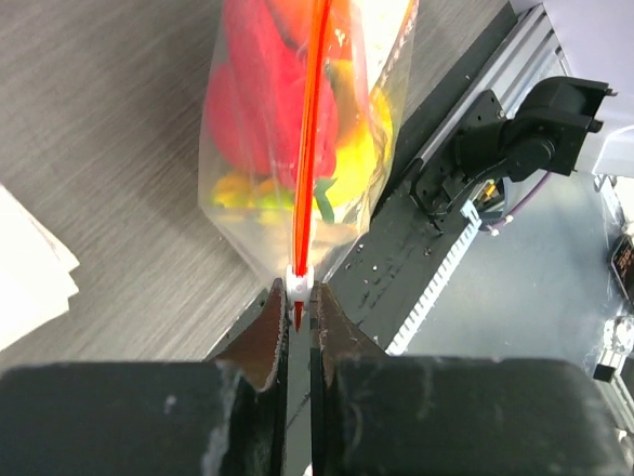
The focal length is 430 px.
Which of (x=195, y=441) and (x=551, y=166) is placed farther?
(x=551, y=166)

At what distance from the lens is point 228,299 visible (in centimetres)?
34.6

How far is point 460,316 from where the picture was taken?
50.9cm

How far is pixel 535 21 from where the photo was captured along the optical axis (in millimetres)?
613

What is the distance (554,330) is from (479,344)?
7.05 inches

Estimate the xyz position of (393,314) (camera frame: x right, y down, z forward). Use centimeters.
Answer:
(7.9, 7.9, 44.3)

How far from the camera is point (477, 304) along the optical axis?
528mm

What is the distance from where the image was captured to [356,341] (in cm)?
9.3

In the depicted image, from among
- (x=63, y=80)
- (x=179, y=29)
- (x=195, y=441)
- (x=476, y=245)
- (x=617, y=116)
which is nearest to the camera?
(x=195, y=441)

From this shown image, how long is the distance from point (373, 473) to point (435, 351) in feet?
1.576

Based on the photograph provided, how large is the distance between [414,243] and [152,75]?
0.302 meters

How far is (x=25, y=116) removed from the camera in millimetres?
267

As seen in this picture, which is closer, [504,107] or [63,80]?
[63,80]

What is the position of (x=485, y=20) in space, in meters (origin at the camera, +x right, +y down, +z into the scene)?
(0.219, -0.283, 0.547)

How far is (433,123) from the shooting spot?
19.58 inches

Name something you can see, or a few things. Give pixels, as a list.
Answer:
- orange-red zip strip [311,135]
- white slider [301,285]

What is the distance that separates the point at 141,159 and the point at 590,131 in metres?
0.374

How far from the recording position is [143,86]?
12.13 inches
